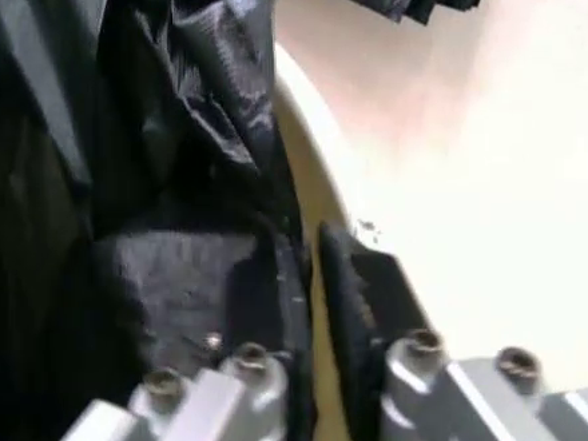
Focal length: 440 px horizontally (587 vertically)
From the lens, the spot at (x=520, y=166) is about 388 mm away.
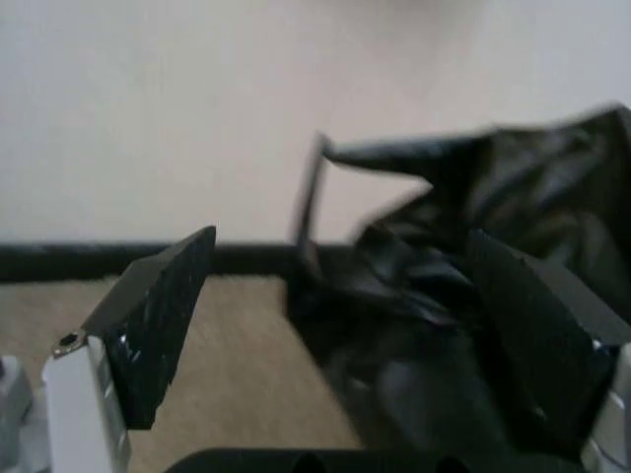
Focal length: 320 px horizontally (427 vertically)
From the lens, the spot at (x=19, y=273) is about 437 mm away.
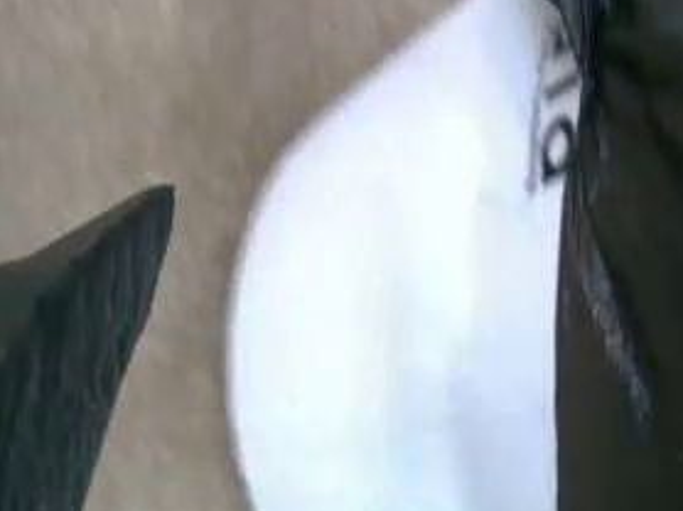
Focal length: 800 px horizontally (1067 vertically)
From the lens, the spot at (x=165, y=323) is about 341 mm away.
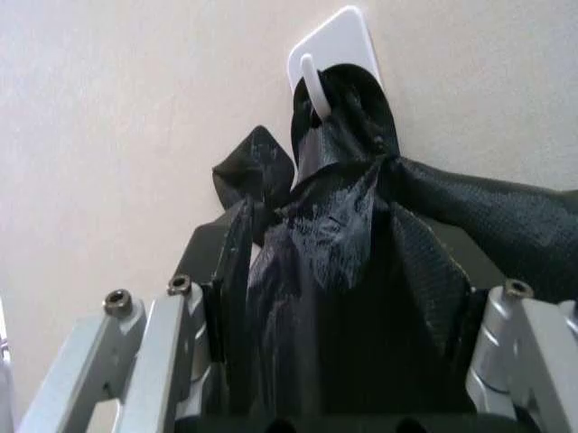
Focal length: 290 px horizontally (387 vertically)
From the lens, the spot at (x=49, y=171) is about 347 mm away.
